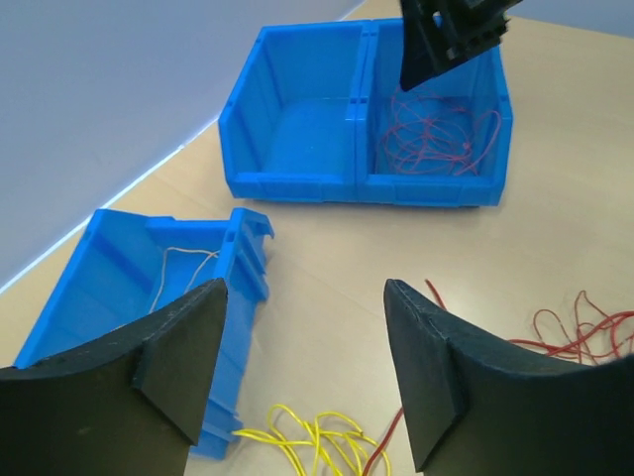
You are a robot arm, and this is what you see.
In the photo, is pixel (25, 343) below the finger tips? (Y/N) Y.
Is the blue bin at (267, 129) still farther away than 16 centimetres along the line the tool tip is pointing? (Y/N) Y
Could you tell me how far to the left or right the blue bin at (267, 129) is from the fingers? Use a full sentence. I need to move sideways to line up with the blue bin at (267, 129), and the move is 6.5 centimetres to the left.
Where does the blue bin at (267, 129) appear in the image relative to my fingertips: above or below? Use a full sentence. The blue bin at (267, 129) appears above the fingertips in the image.
